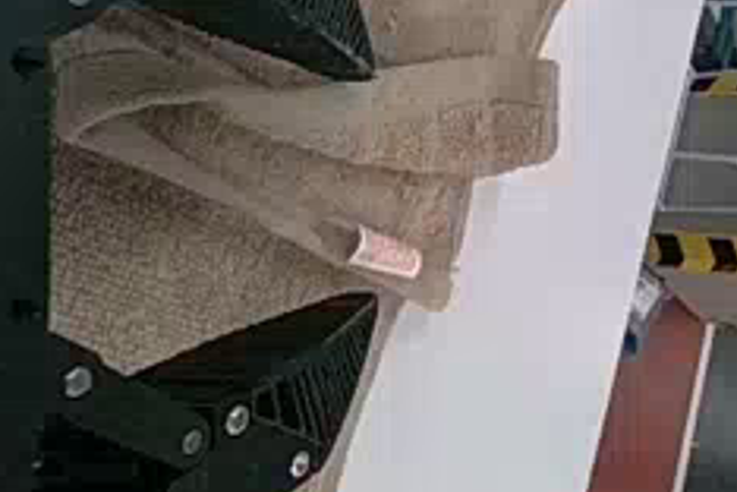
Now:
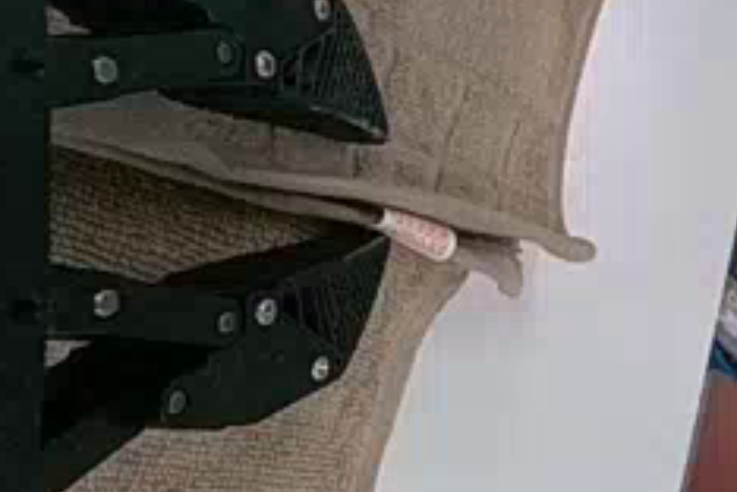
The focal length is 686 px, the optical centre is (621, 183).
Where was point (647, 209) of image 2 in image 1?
[578, 196]
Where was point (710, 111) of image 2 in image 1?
[635, 107]
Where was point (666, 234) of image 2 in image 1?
[593, 219]
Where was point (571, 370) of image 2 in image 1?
[509, 340]
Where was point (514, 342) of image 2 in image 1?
[463, 314]
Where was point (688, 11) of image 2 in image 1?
[620, 14]
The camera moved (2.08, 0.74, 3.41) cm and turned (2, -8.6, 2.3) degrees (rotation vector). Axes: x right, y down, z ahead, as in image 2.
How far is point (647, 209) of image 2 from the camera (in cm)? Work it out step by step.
Same point in image 1: (578, 196)
Lens distortion: small
Corrected for the turn = (578, 196) rotated by (-2, 8.6, -2.3) degrees = (682, 220)
Disparity in x = 682 - 647 = 35 px
Pixels from centre = 682 - 621 = 61 px
Depth = (focal length * move right - pixels from centre * move ahead) / disparity = (686 * 2.08 - 61 * 3.41) / 35 = (1426.88 - 208.01) / 35 = 1218.87 / 35 = 34.8 cm
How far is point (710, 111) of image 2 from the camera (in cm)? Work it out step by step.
Same point in image 1: (635, 107)
Lens distortion: small
Corrected for the turn = (635, 107) rotated by (-2, 8.6, -2.3) degrees = (736, 128)
Disparity in x = 736 - 710 = 26 px
Pixels from centre = 736 - 621 = 115 px
Depth = (focal length * move right - pixels from centre * move ahead) / disparity = (686 * 2.08 - 115 * 3.41) / 26 = (1426.88 - 392.15) / 26 = 1034.73 / 26 = 39.8 cm
